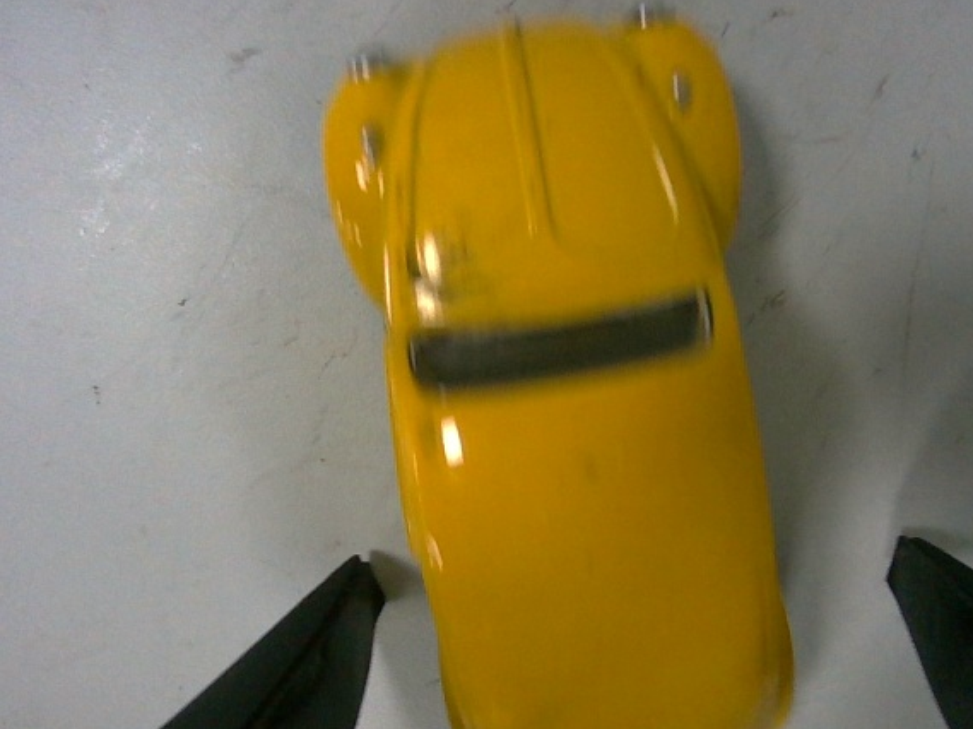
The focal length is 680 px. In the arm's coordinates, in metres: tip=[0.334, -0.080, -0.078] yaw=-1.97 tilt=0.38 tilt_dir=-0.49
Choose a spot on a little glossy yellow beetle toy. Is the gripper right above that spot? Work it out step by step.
Little glossy yellow beetle toy: at (534, 180)
Going straight down, the gripper lands at: (601, 564)
Offset right in the image ≈ -0.012 m
Offset up in the image ≈ 0.050 m
Image right, in the arm's axes = (cos(yaw), sin(yaw)) = (cos(-1.97), sin(-1.97)) = (-0.389, -0.921)
Image up, in the arm's axes = (-sin(yaw), cos(yaw)) = (0.921, -0.389)
Move = offset right × image right + offset up × image up = -0.012 × (-0.389, -0.921) + 0.050 × (0.921, -0.389) = (0.051, -0.008) m
Target = tip + move = (0.334, -0.080) + (0.051, -0.008) = (0.385, -0.088) m
Length of the move = √(0.051² + (-0.008)²) = 0.052 m
Lined up (within 0.02 m)? 0.052 ≥ 0.02, so no
